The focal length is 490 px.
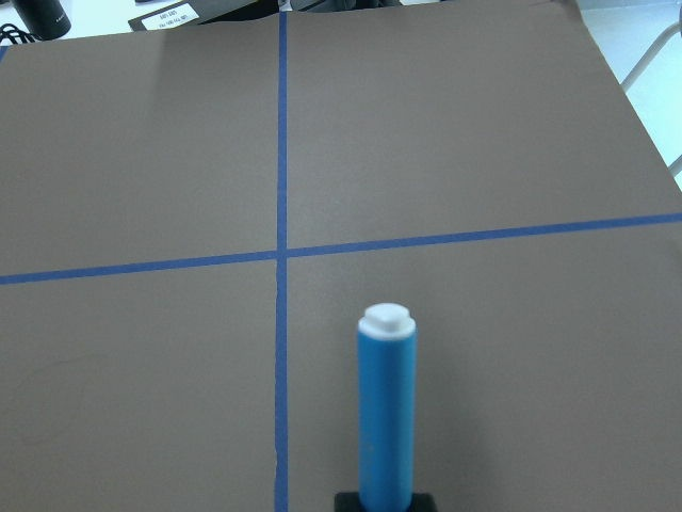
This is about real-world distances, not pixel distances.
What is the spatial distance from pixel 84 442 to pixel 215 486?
117 mm

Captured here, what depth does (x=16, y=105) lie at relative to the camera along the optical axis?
640mm

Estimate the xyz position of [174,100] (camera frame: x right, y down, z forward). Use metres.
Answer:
(-0.212, -0.195, 0.624)

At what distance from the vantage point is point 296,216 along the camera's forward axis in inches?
20.10

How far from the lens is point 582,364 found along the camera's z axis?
40.6cm

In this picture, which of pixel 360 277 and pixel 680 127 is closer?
pixel 360 277

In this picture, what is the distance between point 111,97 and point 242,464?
0.50 m

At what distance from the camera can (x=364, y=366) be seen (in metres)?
0.14

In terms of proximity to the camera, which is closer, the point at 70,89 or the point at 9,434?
the point at 9,434

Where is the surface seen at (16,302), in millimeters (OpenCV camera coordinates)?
(-313, 46, 473)

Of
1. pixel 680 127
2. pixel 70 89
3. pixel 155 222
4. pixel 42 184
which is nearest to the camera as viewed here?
pixel 155 222

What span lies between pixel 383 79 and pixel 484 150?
6.68 inches

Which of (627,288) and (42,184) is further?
(42,184)

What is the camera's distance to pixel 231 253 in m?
0.49

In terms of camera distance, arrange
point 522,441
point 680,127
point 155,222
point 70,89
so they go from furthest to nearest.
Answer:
point 680,127, point 70,89, point 155,222, point 522,441

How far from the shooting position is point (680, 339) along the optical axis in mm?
412

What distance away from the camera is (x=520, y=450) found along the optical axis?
0.37 metres

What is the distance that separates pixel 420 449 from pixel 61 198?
1.503ft

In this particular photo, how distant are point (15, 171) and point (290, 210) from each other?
337 millimetres

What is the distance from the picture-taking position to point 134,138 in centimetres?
59.1

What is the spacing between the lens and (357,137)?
568 mm

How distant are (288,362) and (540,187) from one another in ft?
1.03

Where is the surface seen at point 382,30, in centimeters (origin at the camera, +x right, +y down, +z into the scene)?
(5.6, -31.0, 68.0)
